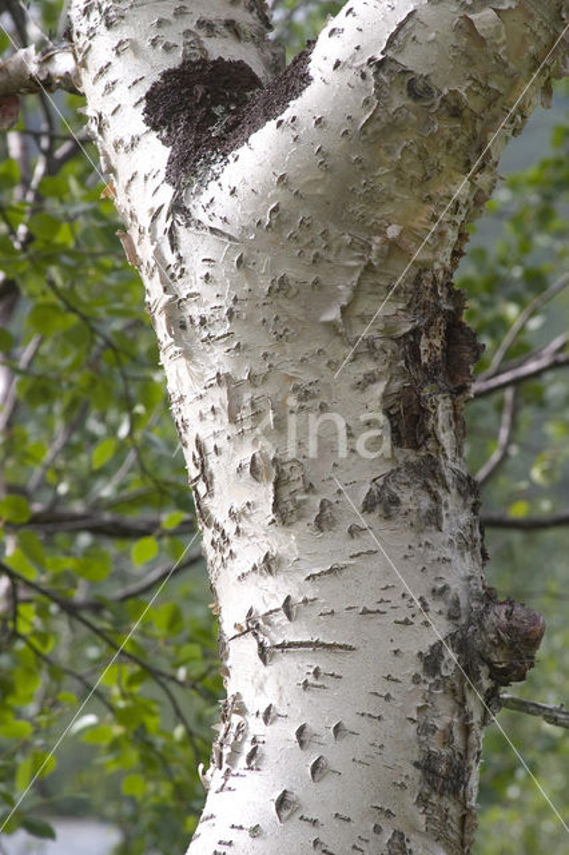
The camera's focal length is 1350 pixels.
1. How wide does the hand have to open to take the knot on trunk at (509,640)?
4.4 cm
